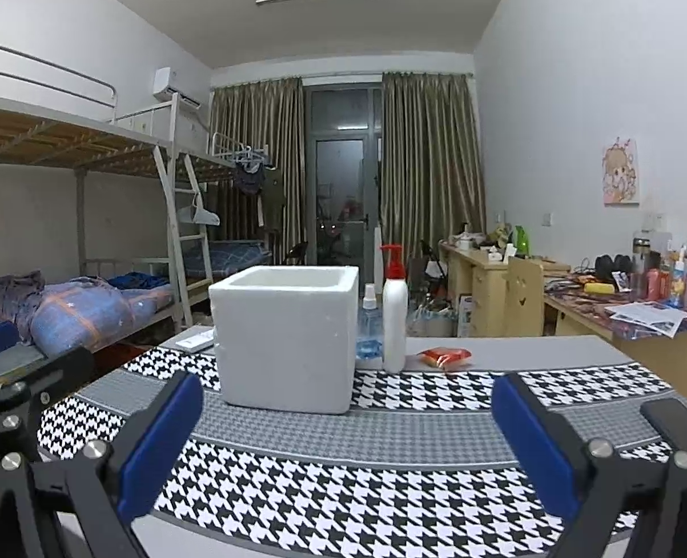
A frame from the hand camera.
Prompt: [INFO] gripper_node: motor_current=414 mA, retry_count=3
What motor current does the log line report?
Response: 414 mA

Prompt: How far back from the lens is the white pump bottle @ (393, 310)? Round it.
Response: about 52 cm

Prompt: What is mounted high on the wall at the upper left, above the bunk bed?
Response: A white air conditioner

Prompt: please estimate depth for the small red-orange packet @ (444, 356)
Round it.
Response: about 53 cm

Prompt: Depth of the white foam box @ (286, 339) from the viewer? Round it.
Response: about 40 cm

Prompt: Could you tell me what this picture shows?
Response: A dorm-like room with bunk beds on the left and desks on the right, seen over a patterned table holding a white box and some bottles, with gripper jaws at the bottom edges.

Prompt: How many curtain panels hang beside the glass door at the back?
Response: There are two curtain panels.

